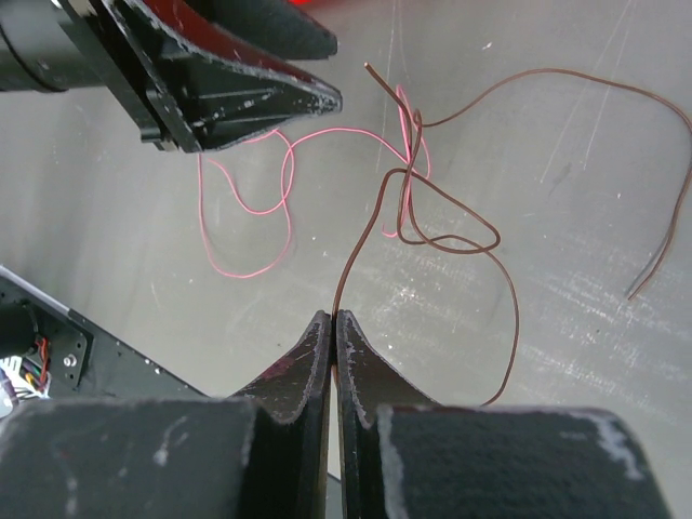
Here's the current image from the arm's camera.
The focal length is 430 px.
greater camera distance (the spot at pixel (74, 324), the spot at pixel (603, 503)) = spot at pixel (74, 324)
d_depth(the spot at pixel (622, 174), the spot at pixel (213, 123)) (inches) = 2.5
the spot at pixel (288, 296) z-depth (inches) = 15.0
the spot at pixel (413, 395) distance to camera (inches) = 3.1
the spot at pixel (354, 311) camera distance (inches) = 14.1
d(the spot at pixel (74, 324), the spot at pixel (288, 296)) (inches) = 11.1
